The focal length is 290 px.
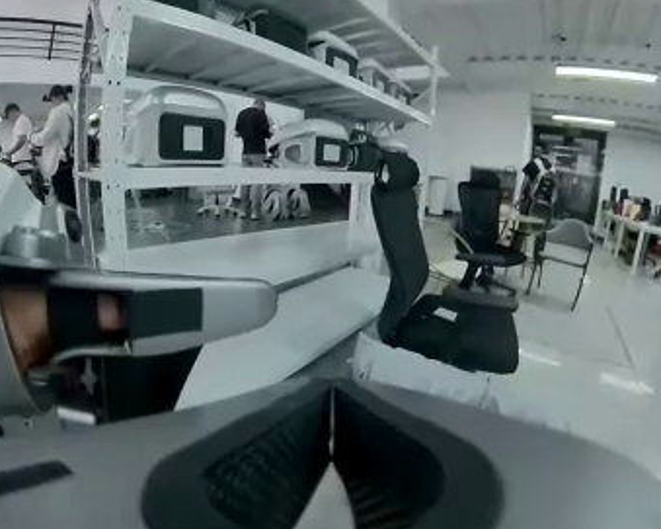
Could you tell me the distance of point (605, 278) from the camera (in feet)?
9.589

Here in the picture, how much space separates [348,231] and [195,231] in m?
2.123

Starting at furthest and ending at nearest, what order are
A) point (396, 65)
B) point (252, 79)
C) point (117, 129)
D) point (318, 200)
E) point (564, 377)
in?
point (318, 200) → point (396, 65) → point (564, 377) → point (252, 79) → point (117, 129)

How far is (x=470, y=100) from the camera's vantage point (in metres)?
4.381

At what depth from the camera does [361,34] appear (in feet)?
4.549

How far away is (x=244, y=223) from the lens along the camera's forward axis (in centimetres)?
367.3

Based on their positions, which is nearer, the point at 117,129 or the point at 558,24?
the point at 117,129

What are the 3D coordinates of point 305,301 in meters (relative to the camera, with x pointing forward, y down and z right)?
(1.916, 0.242, -0.164)

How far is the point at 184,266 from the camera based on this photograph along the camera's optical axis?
1.081 metres

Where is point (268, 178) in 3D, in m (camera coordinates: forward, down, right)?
(0.942, -0.283, -0.209)

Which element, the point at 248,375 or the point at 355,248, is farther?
the point at 355,248

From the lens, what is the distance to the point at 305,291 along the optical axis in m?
2.047

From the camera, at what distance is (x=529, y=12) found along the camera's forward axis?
6.557 feet

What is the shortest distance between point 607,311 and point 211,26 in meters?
3.459

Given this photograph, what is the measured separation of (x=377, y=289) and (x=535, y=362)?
1.188 metres

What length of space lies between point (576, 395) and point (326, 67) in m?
2.083

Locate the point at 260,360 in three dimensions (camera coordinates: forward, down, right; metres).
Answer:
(1.344, 0.448, -0.325)

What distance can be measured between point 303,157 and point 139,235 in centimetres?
262.6

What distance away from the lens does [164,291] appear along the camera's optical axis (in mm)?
110

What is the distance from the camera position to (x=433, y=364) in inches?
13.77

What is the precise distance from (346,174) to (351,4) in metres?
0.829

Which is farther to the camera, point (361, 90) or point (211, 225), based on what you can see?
point (211, 225)

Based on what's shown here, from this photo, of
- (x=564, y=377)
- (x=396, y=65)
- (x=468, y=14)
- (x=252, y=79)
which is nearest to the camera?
(x=252, y=79)
